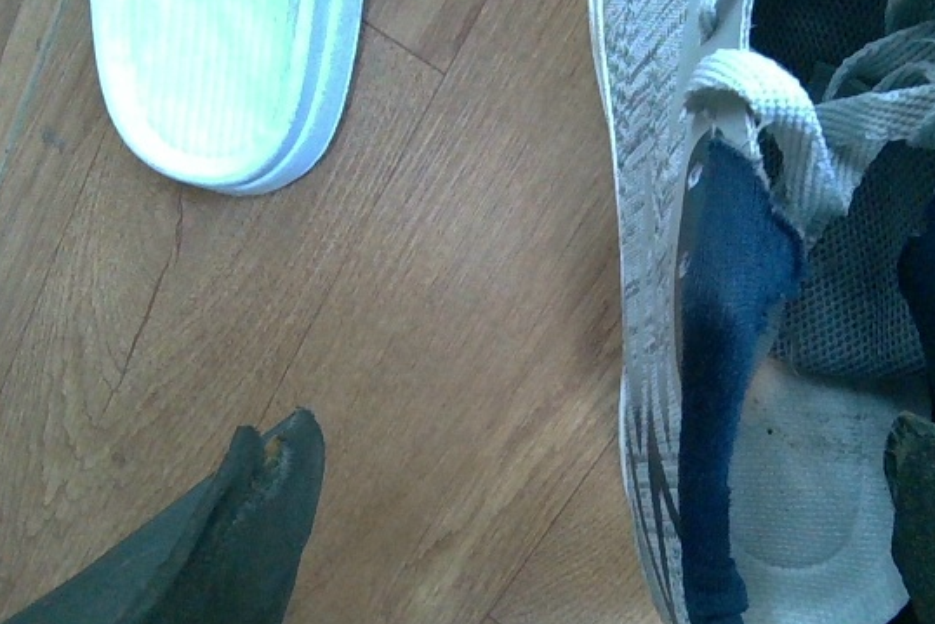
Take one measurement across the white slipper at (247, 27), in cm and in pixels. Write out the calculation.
True span ~ 8.1 cm
Endpoints: (94, 27), (358, 27)
Span in the image = 358 - 94 = 264 px
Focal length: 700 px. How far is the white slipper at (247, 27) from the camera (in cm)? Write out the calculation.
Depth = focal length * true span / span in the image = 700 * 8.1 / 264 = 21.5 cm
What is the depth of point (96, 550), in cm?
27.3
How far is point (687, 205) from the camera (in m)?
0.097
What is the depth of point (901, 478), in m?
0.094
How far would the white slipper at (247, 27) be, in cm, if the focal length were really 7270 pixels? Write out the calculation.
Depth = focal length * true span / span in the image = 7270 * 8.1 / 264 = 223.1 cm
